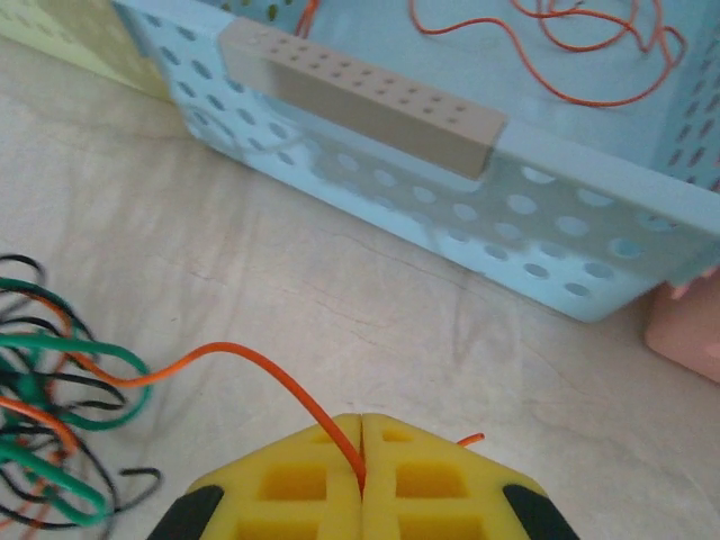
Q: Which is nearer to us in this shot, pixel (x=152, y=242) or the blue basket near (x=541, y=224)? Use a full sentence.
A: Checking pixel (x=152, y=242) against the blue basket near (x=541, y=224), the one with less depth is the blue basket near (x=541, y=224).
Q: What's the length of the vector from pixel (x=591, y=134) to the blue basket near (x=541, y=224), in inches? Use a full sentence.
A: Between pixel (x=591, y=134) and the blue basket near (x=541, y=224), the distance is 4.3in.
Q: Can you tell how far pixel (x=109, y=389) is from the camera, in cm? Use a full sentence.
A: The estimated depth of pixel (x=109, y=389) from the camera is 15.6cm.
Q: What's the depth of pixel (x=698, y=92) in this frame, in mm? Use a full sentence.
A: From where the picture was taken, pixel (x=698, y=92) is about 185mm away.
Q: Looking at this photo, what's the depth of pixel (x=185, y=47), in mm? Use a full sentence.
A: The depth of pixel (x=185, y=47) is 145mm.
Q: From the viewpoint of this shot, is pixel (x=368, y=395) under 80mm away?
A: nope
